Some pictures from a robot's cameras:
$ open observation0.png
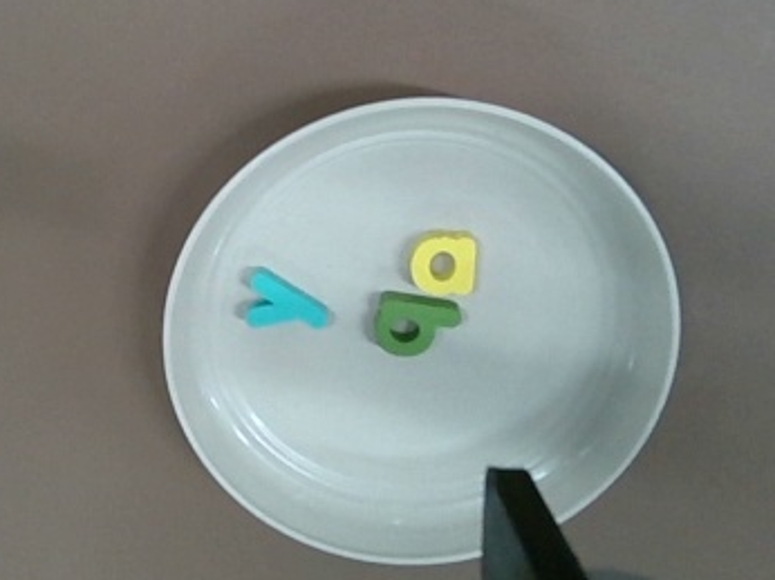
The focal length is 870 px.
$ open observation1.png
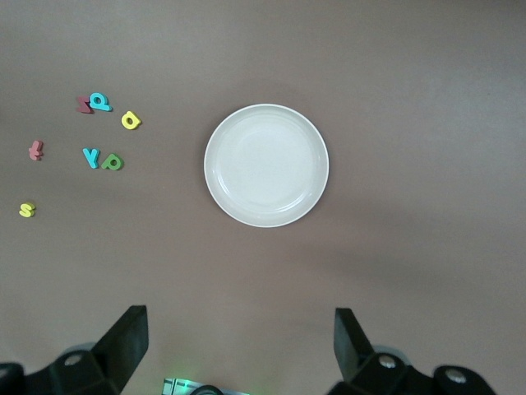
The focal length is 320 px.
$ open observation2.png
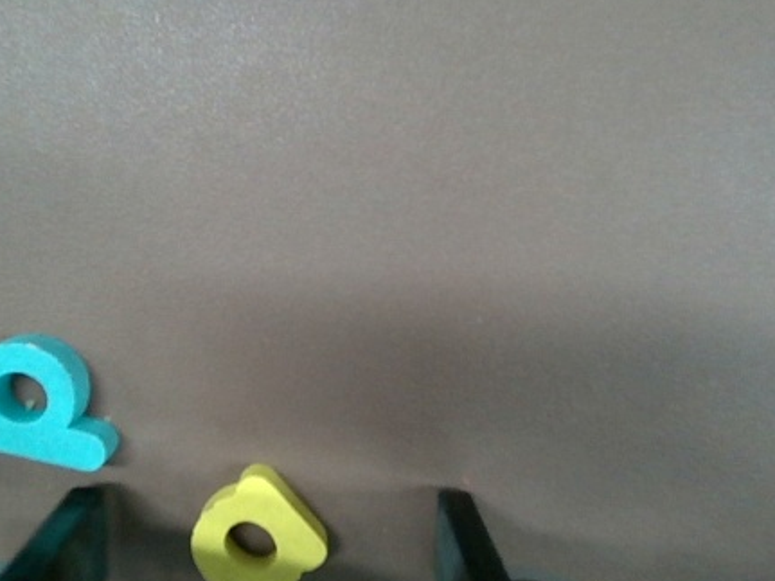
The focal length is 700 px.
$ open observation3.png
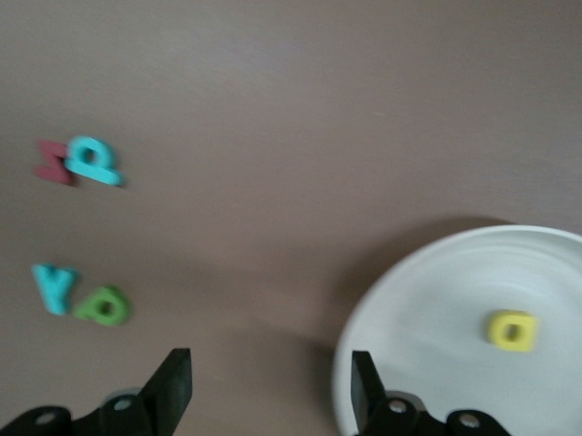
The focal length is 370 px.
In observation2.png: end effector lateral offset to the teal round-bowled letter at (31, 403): Left 2.1 in
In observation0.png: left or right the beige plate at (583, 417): Right
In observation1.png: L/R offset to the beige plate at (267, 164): Right 0.7 in
